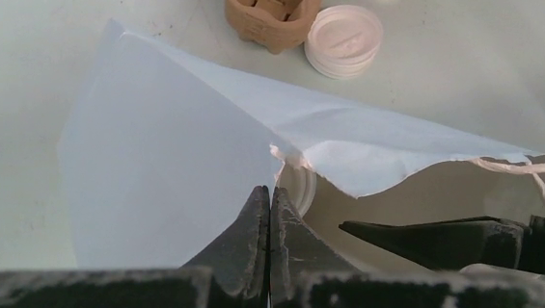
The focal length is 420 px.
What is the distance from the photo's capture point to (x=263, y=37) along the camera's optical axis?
0.479 m

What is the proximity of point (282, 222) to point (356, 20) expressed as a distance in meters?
0.468

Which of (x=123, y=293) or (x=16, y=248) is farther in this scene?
(x=16, y=248)

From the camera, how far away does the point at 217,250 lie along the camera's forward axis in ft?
0.291

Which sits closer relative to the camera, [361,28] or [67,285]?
[67,285]

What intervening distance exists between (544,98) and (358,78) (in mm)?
272

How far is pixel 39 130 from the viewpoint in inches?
17.39

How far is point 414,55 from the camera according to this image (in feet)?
1.858

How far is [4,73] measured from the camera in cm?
46.4

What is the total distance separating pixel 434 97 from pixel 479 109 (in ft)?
0.211

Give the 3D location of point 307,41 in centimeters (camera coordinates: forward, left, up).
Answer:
(51.4, -4.3, 14.0)

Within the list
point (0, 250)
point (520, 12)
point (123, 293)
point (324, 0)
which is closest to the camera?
point (123, 293)

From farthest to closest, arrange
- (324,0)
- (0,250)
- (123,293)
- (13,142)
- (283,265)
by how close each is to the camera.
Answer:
(324,0) → (13,142) → (0,250) → (283,265) → (123,293)

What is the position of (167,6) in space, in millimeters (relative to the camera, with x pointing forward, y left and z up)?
(538, 138, 194)

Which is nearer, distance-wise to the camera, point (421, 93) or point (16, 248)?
point (16, 248)

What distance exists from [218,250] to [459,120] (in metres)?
0.514

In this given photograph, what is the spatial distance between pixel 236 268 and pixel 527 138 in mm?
573

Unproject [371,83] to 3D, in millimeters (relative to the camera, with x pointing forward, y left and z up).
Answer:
(535, -129, 92)

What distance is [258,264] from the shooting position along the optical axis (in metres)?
0.082

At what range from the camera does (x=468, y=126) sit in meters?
0.530

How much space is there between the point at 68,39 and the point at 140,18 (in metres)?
0.090

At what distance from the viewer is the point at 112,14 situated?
1.704 ft

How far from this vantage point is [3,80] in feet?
1.511
